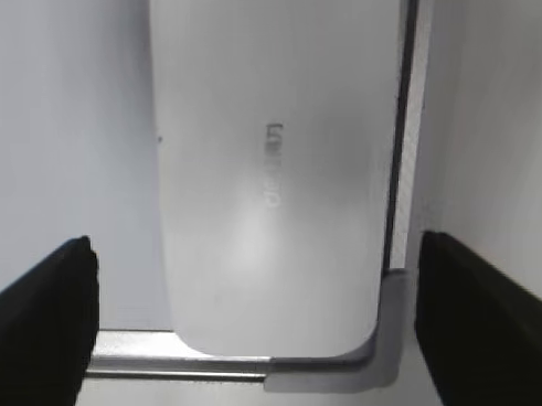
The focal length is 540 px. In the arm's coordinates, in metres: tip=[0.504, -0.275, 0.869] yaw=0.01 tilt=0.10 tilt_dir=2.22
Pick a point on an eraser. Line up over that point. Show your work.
Eraser: pixel (276, 126)
Where the gripper would land: (260, 205)
Offset right in the picture ≈ 0.004 m
Offset up in the picture ≈ 0.024 m
Picture right, in the arm's axes = (cos(yaw), sin(yaw)) = (cos(0.01), sin(0.01)) = (1.000, 0.010)
Picture up, in the arm's axes = (-sin(yaw), cos(yaw)) = (-0.010, 1.000)
Move = offset right * picture right + offset up * picture up = 0.004 * (1.000, 0.010) + 0.024 * (-0.010, 1.000) = (0.004, 0.024) m
New position = tip + move = (0.504, -0.275) + (0.004, 0.024) = (0.508, -0.251) m
Distance to move = sqrt(0.004^2 + 0.024^2) = 0.024 m
Lined up before moving (within 0.02 m)? 0.024 >= 0.02, so no
